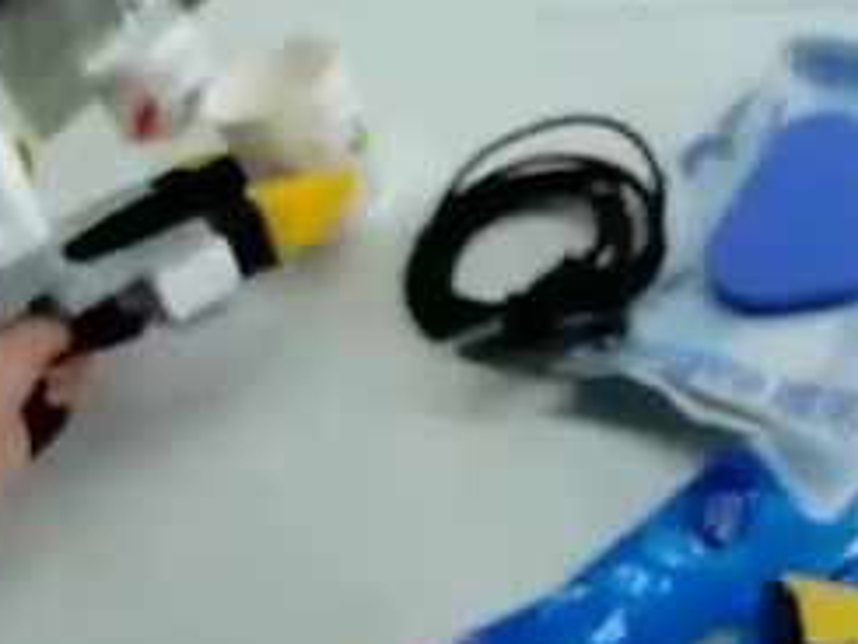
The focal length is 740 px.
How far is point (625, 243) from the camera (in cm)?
24.6
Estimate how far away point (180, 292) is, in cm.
25.8
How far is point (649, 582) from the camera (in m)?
0.163
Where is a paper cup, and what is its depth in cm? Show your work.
Location: (288, 113)
Edges: (236, 154), (359, 105)
Size in the image = √((359 − 236)² + (154 − 105)²) = 132 px
Physical size ≈ 5.7 cm
Distance = focal length × physical size ÷ size in the image = 740 × 5.7 ÷ 132 = 32.0 cm
